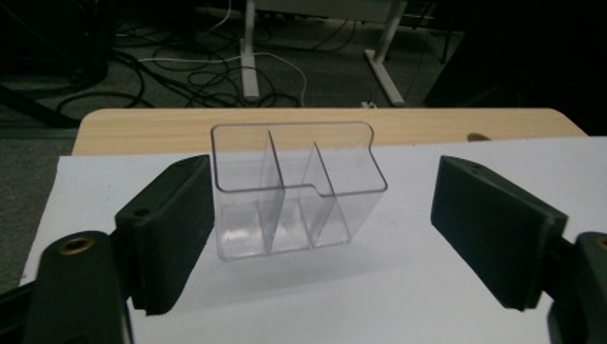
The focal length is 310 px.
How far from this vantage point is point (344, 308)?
25.9 cm

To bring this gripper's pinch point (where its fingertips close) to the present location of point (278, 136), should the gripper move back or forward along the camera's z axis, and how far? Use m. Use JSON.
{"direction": "forward", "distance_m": 0.131}

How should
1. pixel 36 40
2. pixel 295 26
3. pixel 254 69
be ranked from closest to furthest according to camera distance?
pixel 36 40, pixel 254 69, pixel 295 26

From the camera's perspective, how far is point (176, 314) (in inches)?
9.10

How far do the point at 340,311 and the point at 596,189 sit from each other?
42.8 cm

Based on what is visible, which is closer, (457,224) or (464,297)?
(457,224)

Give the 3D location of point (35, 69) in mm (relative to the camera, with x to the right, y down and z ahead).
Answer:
(-1047, -400, 1202)

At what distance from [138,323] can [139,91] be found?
130.0 cm

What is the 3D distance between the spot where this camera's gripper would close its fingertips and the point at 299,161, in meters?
0.16

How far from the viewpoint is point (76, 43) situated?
116.8 cm

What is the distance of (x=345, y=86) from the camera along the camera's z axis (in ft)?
5.37

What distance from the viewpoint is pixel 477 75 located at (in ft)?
4.11

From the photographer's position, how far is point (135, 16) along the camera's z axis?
1.59 metres

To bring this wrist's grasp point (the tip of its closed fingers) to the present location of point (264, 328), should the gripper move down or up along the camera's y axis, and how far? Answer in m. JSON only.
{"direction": "down", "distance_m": 0.118}

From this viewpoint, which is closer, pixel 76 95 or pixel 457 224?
pixel 457 224

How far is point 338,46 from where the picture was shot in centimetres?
190.1

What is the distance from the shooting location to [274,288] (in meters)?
0.26

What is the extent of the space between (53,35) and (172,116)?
44.89 inches

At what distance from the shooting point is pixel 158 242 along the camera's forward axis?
6.8cm

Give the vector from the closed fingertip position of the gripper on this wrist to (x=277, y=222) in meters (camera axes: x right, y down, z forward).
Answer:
(-0.030, 0.036, 0.123)

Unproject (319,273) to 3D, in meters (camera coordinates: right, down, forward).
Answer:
(0.014, 0.089, 0.274)

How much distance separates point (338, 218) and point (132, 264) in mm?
197

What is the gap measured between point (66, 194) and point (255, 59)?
1492 mm

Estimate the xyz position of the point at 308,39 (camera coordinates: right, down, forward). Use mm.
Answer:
(30, -808, 1888)

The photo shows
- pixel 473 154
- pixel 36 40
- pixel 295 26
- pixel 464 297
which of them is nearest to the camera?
pixel 464 297

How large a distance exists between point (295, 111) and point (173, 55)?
1339 millimetres

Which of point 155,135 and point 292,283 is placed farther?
point 155,135
